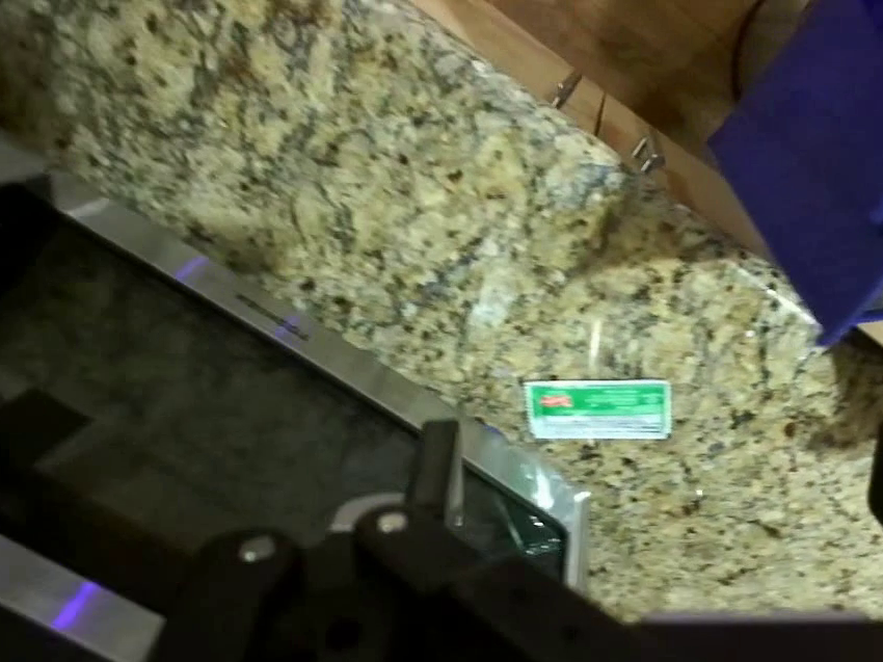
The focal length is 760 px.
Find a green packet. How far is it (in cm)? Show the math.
Position in the image: (582, 408)
Opposite edges: (527, 409), (670, 409)
Span in the image = 670 - 527 = 143 px
True span ≈ 9.4 cm
Distance from the camera = focal length · true span / span in the image = 760 · 9.4 / 143 = 50.0 cm
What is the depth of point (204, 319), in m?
0.423
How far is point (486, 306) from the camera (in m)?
0.488
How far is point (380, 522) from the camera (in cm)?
11.4
